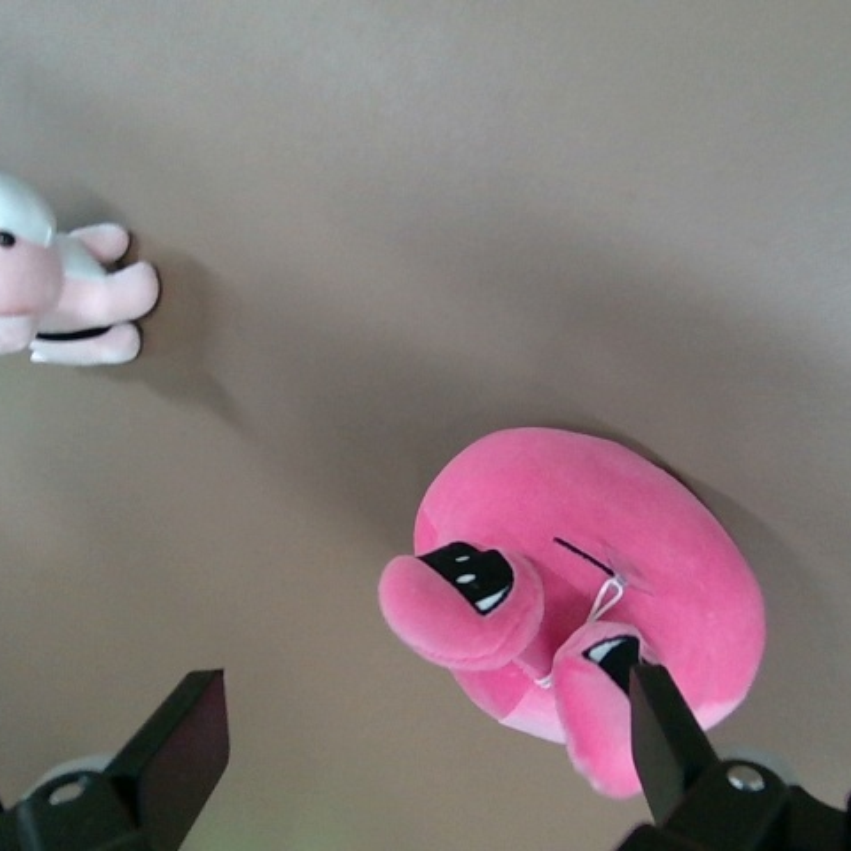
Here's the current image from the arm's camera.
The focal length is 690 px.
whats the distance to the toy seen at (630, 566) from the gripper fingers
Roughly 5.9 inches.
